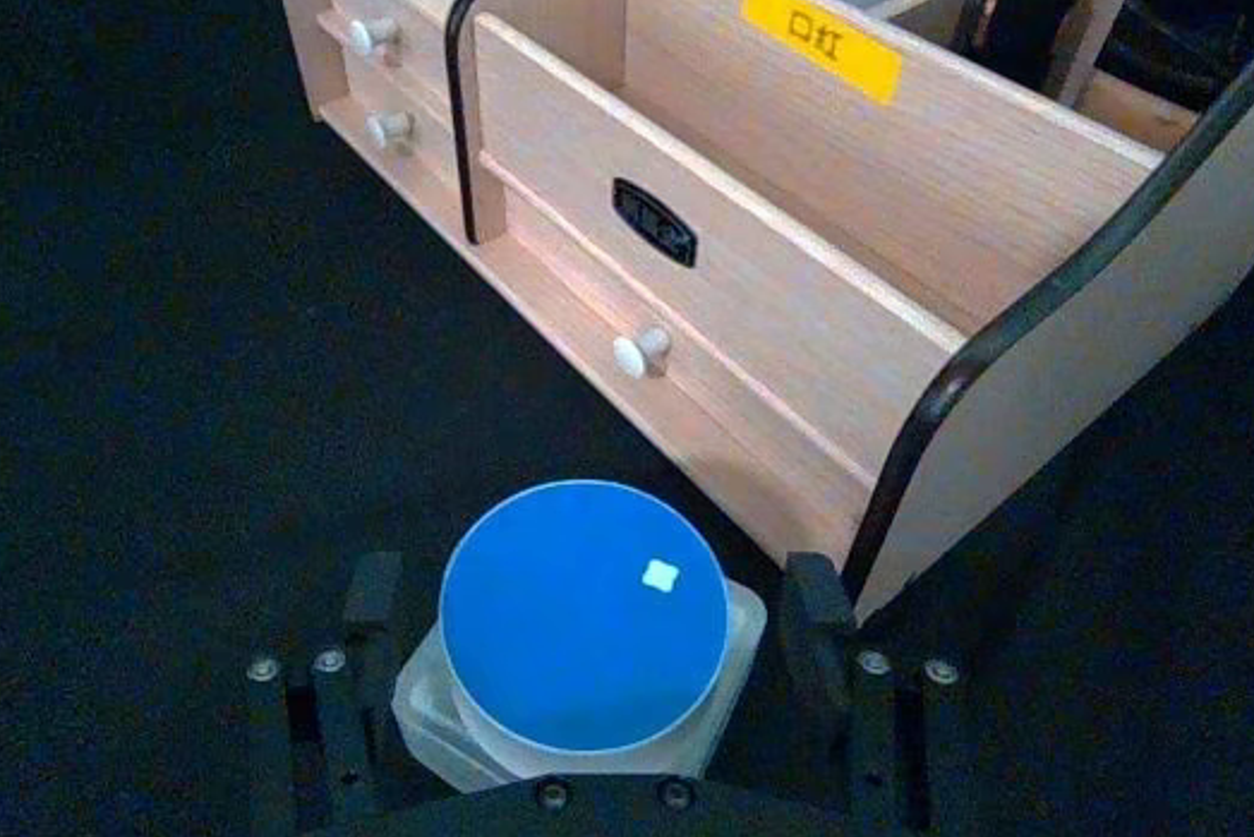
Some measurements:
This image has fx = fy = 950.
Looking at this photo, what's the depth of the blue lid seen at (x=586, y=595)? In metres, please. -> 0.172 metres.
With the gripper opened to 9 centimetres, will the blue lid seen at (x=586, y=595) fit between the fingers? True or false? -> True.
